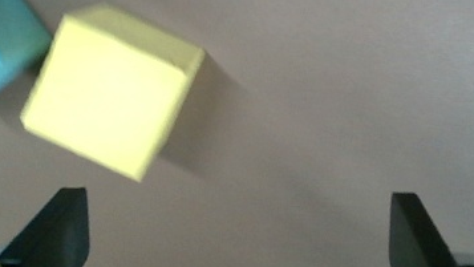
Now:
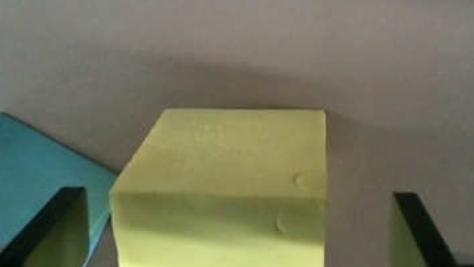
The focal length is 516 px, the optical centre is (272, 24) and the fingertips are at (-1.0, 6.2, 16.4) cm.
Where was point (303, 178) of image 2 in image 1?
[177, 61]
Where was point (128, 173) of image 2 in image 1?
[76, 18]
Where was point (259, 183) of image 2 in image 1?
[151, 52]
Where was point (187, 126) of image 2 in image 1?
[118, 18]
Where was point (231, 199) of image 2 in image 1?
[132, 52]
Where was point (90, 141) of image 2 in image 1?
[44, 6]
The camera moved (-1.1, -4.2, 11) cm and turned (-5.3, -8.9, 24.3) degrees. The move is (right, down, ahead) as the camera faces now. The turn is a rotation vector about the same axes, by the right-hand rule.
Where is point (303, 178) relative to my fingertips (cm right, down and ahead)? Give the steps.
Same point in image 1: (177, 61)
Lens distortion: small
With the camera's turn undone = (177, 61) rotated by (5.3, 8.9, -24.3) degrees = (269, 33)
Disparity in y = 33 − 178 = -145 px
Pixels from centre = 33 − 24 = 9 px
Depth = (focal length × move down − pixels from centre × move ahead) / disparity = (516 × (-4.2) − 9 × 11) / (-145) = (-2167.2 − 99) / (-145) = -2266.2 / (-145) = 15.6 cm
Right of the camera = (x − centre x) × depth / focal length = (303 − 272) × 15.6 / 516 = 0.9 cm
Down from the camera = (y − centre y) × depth / focal length = (178 − 24) × 15.6 / 516 = 4.7 cm
From the fingertips = (right, down, depth) − fingertips = (0.9, 4.7, 15.6) − (-1.0, 6.2, 16.4) = (1.9, -1.5, -0.8) cm
Between the fingers? maybe
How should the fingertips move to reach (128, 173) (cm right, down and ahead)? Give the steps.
Same point in image 1: (76, 18)
Lens distortion: small
With the camera's turn undone = (76, 18) rotated by (5.3, 8.9, -24.3) degrees = (166, 34)
Disparity in y = 34 − 173 = -139 px
Pixels from centre = 34 − 24 = 10 px
Depth = (focal length × move down − pixels from centre × move ahead) / disparity = (516 × (-4.2) − 10 × 11) / (-139) = (-2167.2 − 110) / (-139) = -2277.2 / (-139) = 16.4 cm
Right of the camera = (x − centre x) × depth / focal length = (128 − 272) × 16.4 / 516 = -4.6 cm
Down from the camera = (y − centre y) × depth / focal length = (173 − 24) × 16.4 / 516 = 4.7 cm
From the fingertips = (right, down, depth) − fingertips = (-4.6, 4.7, 16.4) − (-1.0, 6.2, 16.4) = (-3.6, -1.5, 0.0) cm
Between the fingers? maybe
